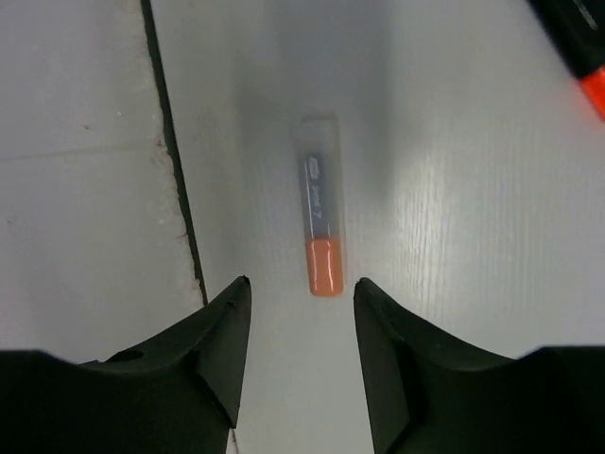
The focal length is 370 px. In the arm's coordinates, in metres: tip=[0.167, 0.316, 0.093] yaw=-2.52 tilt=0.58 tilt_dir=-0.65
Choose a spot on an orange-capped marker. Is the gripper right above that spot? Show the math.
Orange-capped marker: at (319, 222)
Going straight down, the gripper lands at: (334, 217)
Offset right in the picture ≈ -0.009 m
Offset up in the picture ≈ -0.004 m
Picture right, in the arm's axes = (cos(yaw), sin(yaw)) = (cos(-2.52), sin(-2.52)) = (-0.813, -0.582)
Picture up, in the arm's axes = (-sin(yaw), cos(yaw)) = (0.582, -0.813)
Move = offset right · picture right + offset up · picture up = -0.009 · (-0.813, -0.582) + (-0.004) · (0.582, -0.813) = (0.005, 0.008) m
Target = tip + move = (0.167, 0.316) + (0.005, 0.008) = (0.172, 0.324) m
Length of the move = √(0.005² + 0.008²) = 0.009 m
Lined up (within 0.02 m)? 0.009 < 0.02, so yes
